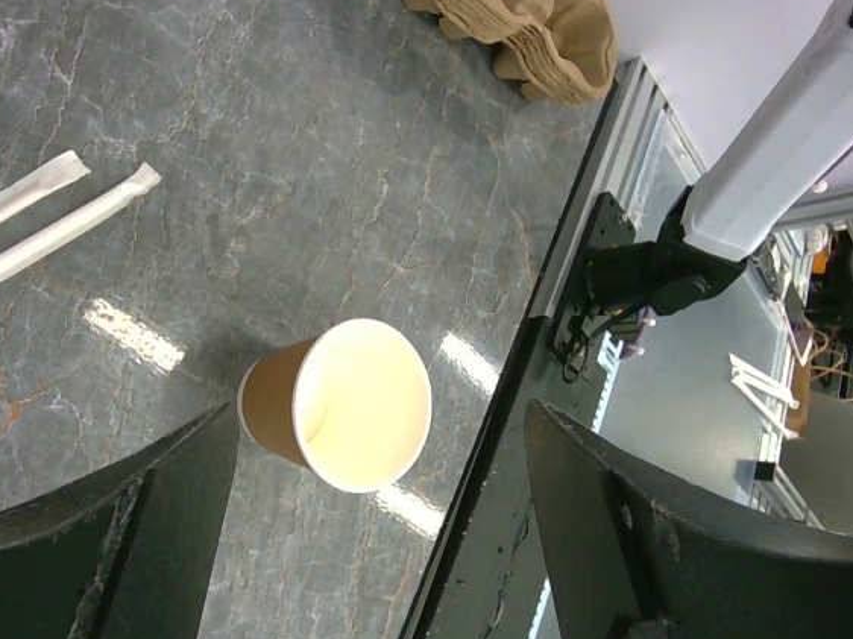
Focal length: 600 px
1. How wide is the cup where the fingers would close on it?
99 mm
